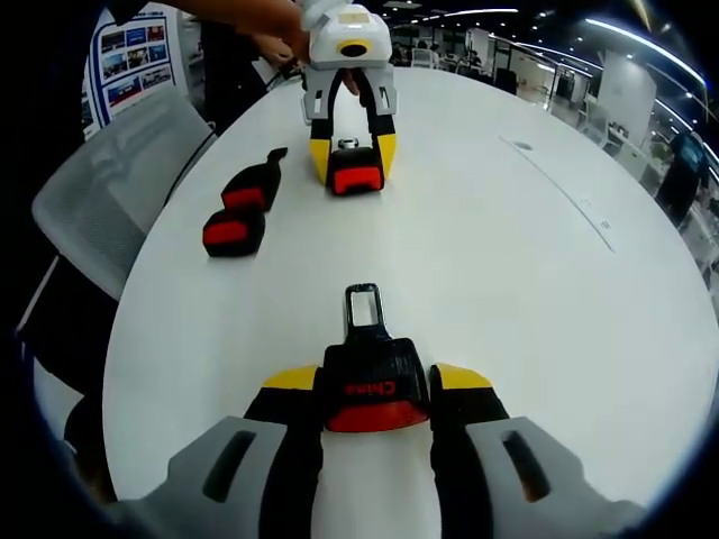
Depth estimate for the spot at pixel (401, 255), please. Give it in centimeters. 18.6 centimeters.
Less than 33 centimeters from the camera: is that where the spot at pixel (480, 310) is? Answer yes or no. Yes.
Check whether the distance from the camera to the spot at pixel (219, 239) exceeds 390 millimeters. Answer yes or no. No.
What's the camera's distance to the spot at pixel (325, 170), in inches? 9.1 inches.
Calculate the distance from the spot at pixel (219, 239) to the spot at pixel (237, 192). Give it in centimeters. 5.3 centimeters.
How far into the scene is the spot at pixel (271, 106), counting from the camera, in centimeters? 58.4 centimeters.
